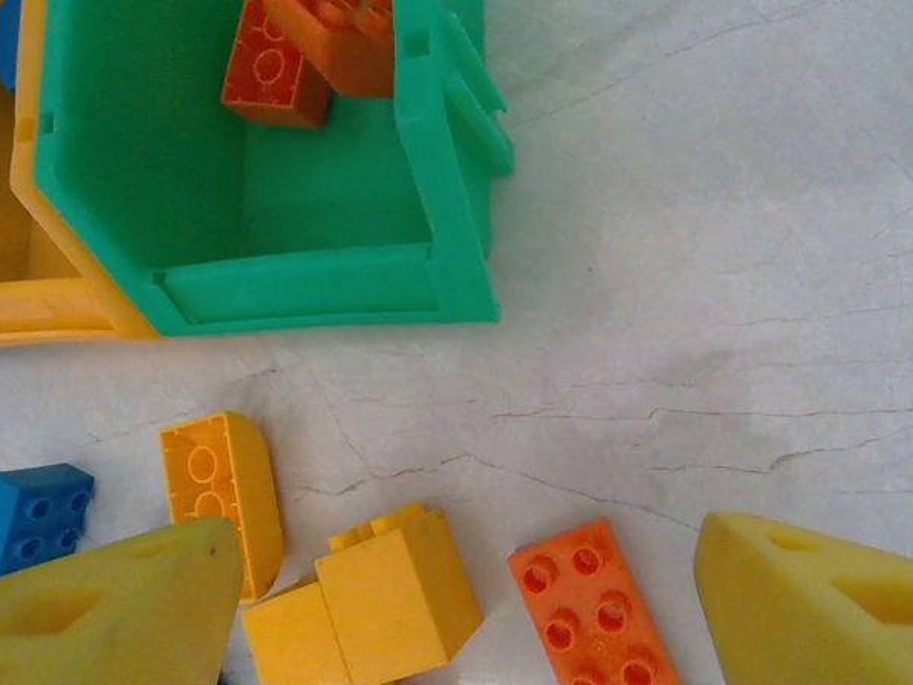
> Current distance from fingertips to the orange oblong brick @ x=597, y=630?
Looks like 10.3 centimetres.
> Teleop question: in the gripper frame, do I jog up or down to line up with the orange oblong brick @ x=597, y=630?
It's down.
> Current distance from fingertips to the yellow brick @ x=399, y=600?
Looks like 9.0 centimetres.
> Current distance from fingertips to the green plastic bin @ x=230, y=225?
Looks like 17.2 centimetres.
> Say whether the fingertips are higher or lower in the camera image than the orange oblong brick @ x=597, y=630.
In the camera image, the fingertips appear higher than the orange oblong brick @ x=597, y=630.
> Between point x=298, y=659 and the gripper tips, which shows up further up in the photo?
The gripper tips are further up in the photo.
